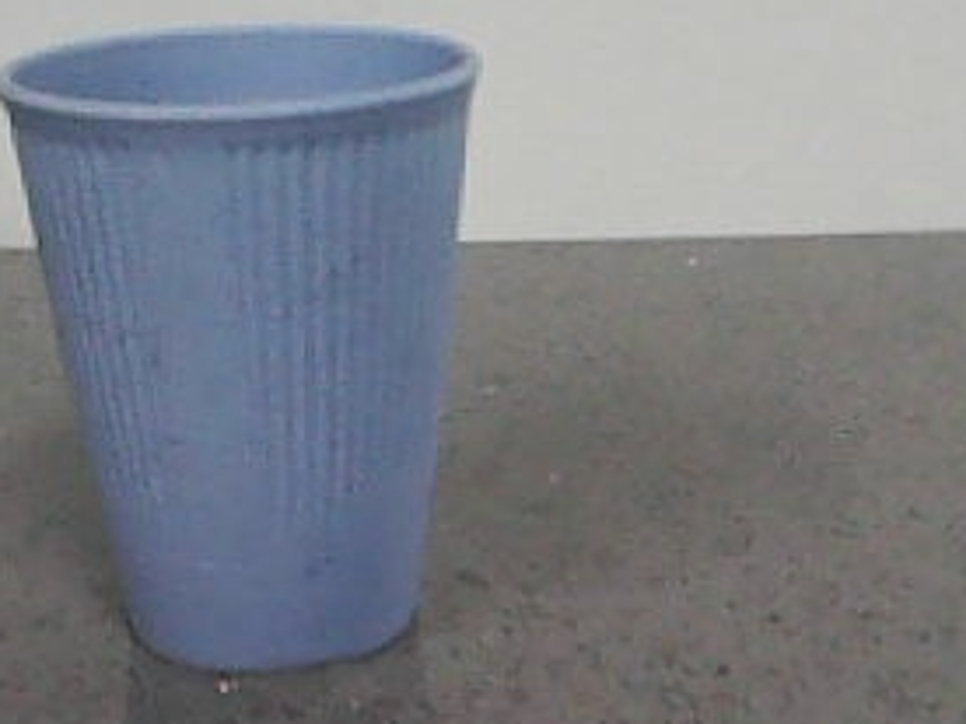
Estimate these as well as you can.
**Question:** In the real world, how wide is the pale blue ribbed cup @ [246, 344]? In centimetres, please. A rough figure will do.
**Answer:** 6

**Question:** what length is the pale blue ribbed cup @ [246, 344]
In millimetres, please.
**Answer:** 121

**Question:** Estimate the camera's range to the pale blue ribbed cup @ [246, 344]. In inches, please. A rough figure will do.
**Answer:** 11

